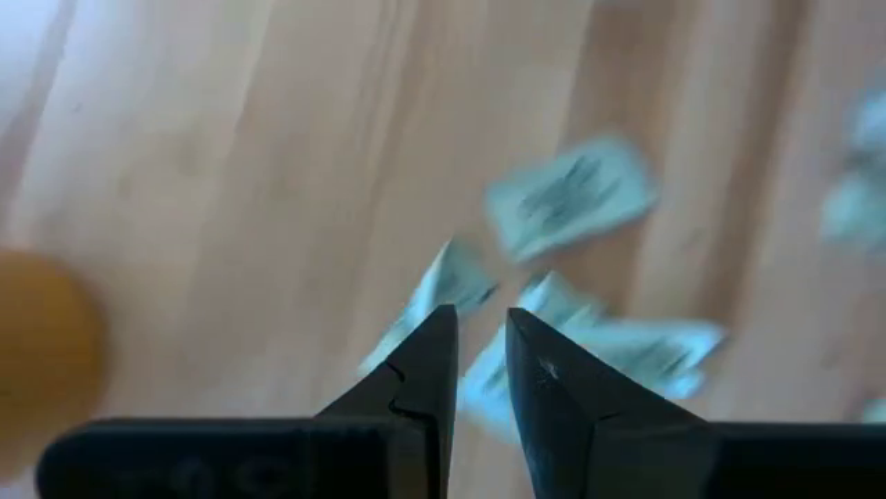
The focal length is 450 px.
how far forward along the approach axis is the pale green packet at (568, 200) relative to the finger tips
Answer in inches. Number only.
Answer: 3
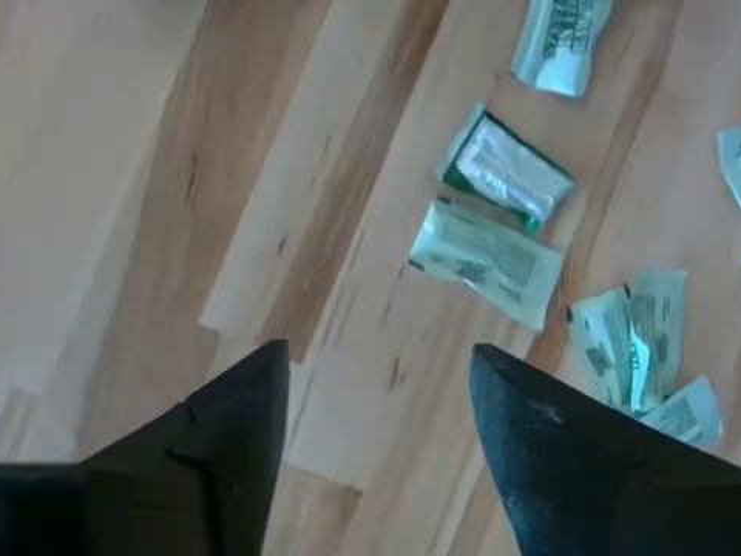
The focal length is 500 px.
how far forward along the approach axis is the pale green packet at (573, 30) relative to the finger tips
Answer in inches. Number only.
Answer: 6
